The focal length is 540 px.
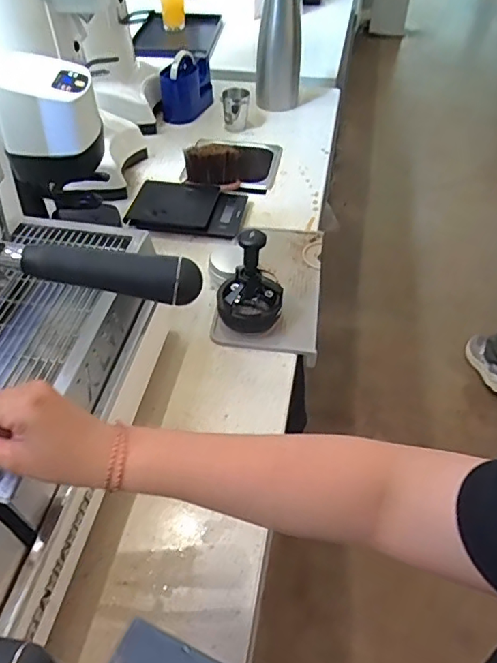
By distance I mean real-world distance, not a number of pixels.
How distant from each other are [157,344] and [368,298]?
3.664ft

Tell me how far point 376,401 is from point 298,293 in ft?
2.752

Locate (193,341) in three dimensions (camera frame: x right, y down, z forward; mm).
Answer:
(-73, 13, 711)

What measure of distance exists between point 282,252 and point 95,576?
50.7cm

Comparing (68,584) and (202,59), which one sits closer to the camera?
(68,584)

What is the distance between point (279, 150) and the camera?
1.022m

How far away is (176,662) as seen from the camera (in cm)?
34.4

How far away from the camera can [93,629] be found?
18.66 inches

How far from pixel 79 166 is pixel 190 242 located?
195mm

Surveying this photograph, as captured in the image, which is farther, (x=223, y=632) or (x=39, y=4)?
(x=39, y=4)

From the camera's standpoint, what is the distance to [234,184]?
0.924 metres

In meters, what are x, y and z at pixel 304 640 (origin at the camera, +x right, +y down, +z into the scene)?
(0.114, 0.635, 1.108)

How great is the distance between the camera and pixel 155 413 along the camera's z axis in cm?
62.7

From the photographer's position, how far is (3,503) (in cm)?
38.8

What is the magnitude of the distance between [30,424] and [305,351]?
0.422 meters

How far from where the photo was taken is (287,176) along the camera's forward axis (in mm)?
970

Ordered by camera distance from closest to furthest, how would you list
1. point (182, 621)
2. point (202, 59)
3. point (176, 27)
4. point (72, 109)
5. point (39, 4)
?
point (182, 621), point (72, 109), point (39, 4), point (202, 59), point (176, 27)

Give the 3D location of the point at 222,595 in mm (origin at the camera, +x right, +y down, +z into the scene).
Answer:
(-25, 245, 498)

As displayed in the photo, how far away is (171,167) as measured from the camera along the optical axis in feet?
3.232

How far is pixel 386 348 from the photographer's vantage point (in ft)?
5.310

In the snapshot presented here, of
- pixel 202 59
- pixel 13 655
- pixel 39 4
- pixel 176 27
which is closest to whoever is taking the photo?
pixel 13 655

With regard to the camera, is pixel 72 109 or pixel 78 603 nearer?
pixel 78 603
